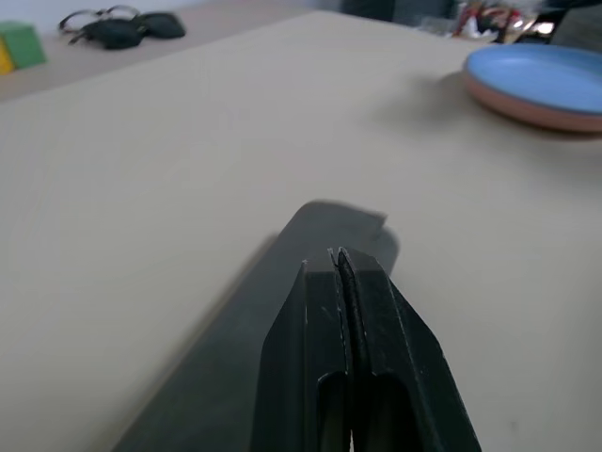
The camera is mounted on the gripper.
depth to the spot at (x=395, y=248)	217 millimeters.
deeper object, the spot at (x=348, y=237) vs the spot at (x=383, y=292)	The spot at (x=348, y=237).
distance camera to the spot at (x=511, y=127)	354 millimeters.
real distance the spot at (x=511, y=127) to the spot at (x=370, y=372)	372 millimeters.
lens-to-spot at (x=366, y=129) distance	335 millimeters.
